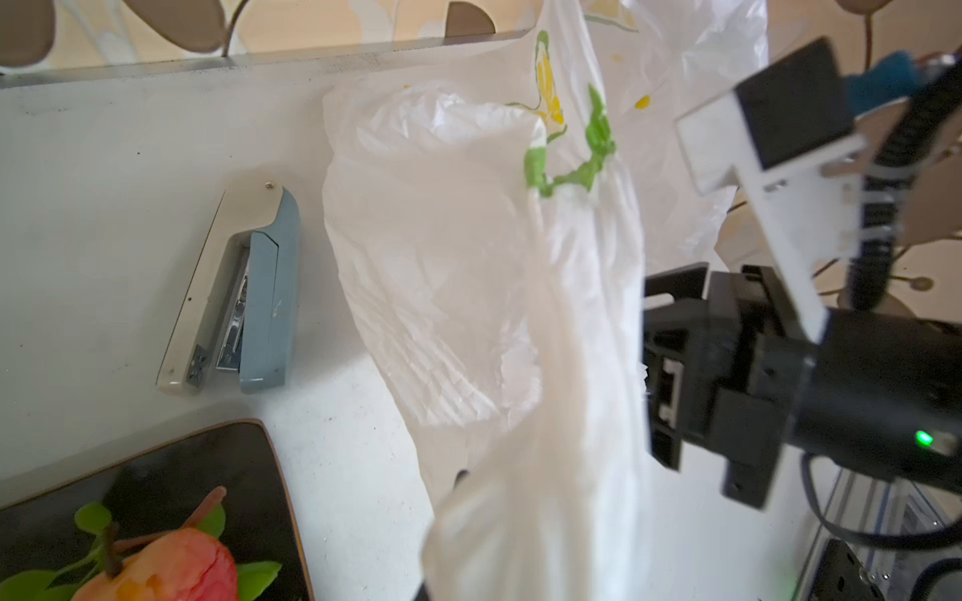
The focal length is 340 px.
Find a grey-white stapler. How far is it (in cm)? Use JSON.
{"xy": [238, 309], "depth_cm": 22.9}
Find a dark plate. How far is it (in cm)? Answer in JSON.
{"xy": [152, 489], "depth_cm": 19.1}
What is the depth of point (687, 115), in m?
0.126
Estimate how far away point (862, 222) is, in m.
0.119
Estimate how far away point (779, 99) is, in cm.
11.1
